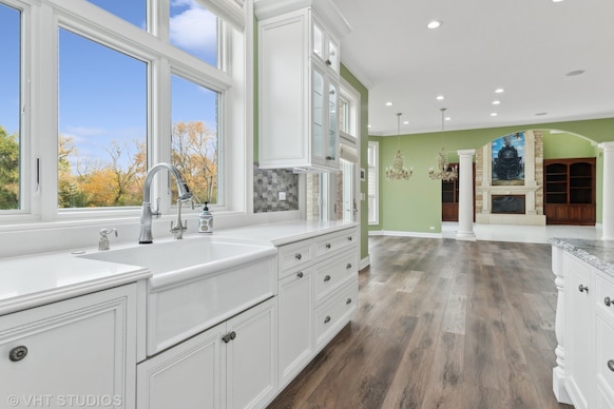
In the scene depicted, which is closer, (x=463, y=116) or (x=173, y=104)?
(x=173, y=104)

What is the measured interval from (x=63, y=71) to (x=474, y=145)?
29.4 ft

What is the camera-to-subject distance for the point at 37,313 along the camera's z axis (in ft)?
2.71

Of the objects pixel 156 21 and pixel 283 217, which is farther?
pixel 283 217

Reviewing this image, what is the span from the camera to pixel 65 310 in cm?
88

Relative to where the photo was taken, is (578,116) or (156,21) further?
(578,116)

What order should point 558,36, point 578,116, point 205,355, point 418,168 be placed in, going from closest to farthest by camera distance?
point 205,355
point 558,36
point 578,116
point 418,168

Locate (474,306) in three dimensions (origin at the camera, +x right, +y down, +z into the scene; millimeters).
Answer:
(1764, 1070, 3594)

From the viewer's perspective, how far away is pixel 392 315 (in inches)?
130

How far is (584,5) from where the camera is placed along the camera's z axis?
3.20 m

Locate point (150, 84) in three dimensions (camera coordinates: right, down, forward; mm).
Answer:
(-947, -727, 2054)

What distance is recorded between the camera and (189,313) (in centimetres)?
127

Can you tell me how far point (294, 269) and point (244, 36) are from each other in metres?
1.85

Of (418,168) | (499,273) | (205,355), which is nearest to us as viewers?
(205,355)

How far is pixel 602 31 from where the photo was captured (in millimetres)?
3698

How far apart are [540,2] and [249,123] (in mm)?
2975

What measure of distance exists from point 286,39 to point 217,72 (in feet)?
2.03

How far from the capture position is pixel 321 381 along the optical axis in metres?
2.16

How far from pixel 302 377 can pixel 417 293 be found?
7.46 ft

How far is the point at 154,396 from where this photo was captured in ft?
3.76

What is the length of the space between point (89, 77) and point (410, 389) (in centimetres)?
252

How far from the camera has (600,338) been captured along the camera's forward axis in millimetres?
1370

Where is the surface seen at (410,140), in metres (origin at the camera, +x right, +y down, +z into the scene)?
(2.93, -1.81, 9.54)
